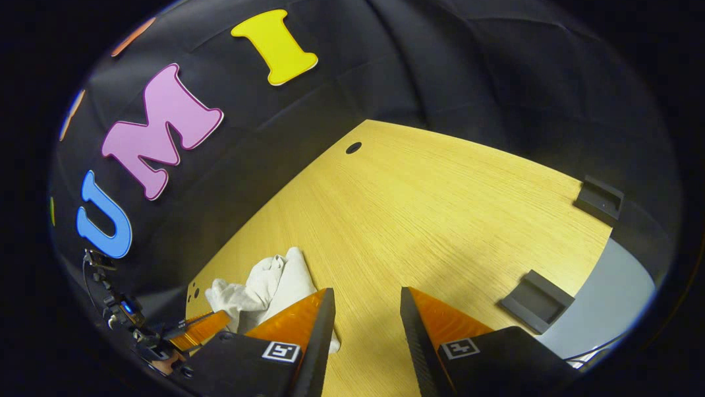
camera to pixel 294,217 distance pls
The depth is 54 cm.
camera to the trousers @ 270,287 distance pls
The depth is 36 cm.
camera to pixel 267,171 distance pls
The depth is 65 cm.
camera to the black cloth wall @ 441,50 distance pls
The depth is 45 cm.
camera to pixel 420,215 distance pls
The depth is 33 cm.
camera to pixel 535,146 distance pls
The depth is 48 cm.
